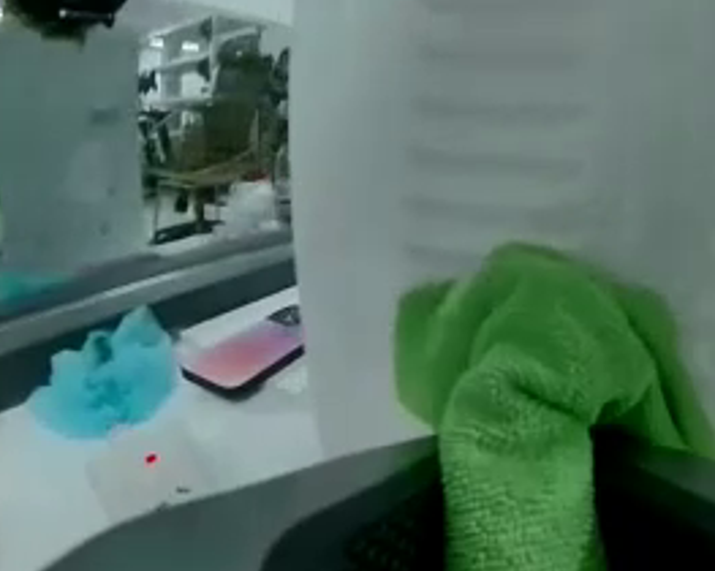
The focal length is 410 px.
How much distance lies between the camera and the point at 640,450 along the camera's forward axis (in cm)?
7.7

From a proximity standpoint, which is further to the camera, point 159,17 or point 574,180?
point 159,17

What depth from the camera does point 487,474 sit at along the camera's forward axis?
7.3 centimetres

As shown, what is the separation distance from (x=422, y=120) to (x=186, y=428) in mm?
339

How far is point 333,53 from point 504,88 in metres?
0.058

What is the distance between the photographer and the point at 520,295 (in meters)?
0.095

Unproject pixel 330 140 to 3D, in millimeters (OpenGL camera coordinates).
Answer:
(-10, 45, -128)

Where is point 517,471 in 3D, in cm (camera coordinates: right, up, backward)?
(2.8, -3.6, -7.1)

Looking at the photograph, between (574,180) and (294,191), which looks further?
(294,191)

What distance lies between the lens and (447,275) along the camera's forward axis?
0.114 metres

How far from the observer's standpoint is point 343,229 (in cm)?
13.4

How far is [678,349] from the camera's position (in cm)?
9.0

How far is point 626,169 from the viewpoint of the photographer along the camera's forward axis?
76 mm

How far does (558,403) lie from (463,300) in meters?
0.036

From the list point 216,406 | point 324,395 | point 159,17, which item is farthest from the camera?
point 159,17

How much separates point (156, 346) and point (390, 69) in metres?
0.386

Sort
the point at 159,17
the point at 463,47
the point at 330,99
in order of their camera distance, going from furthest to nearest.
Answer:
the point at 159,17 → the point at 330,99 → the point at 463,47

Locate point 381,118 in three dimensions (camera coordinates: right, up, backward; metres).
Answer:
(0.005, 0.047, -0.113)

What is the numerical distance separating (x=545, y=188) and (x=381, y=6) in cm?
7.1

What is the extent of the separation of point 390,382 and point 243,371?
28.7 centimetres

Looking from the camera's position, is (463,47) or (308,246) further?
(308,246)

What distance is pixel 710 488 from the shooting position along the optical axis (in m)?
0.052

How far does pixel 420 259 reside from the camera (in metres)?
0.118
